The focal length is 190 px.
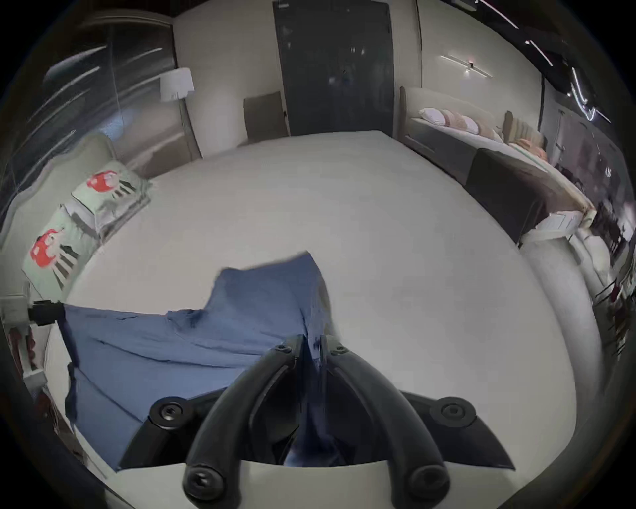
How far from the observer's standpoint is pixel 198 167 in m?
0.804

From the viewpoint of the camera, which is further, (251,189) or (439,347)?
(251,189)

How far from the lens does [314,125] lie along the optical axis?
2.126m

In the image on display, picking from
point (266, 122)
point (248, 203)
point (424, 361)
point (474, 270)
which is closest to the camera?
point (424, 361)

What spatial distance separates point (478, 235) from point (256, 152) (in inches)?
36.07

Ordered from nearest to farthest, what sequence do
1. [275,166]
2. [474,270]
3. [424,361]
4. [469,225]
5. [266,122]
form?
[424,361] → [474,270] → [469,225] → [275,166] → [266,122]

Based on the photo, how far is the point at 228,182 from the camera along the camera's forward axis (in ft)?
1.823

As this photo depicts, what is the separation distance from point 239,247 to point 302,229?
0.400 ft

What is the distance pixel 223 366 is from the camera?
0.164 m

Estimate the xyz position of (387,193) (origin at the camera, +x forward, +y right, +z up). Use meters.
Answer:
(0.412, 0.164, 0.147)

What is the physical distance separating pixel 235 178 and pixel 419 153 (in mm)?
2197

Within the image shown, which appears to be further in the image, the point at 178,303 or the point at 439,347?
the point at 178,303

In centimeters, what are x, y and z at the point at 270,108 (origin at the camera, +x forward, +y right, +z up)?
(136.0, -44.4, 136.2)

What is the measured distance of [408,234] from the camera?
0.313 metres

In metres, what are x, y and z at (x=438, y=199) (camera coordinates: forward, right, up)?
(0.391, 0.296, 0.138)

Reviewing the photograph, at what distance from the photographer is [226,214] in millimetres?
410

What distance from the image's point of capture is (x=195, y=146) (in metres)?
1.922

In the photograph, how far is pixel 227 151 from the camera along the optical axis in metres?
0.948

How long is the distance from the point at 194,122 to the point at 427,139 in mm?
2936

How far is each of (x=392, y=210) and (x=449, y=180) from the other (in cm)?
30.9

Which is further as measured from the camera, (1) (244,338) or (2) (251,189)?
(2) (251,189)

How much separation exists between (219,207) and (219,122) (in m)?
2.387

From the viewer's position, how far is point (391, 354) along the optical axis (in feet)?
0.608
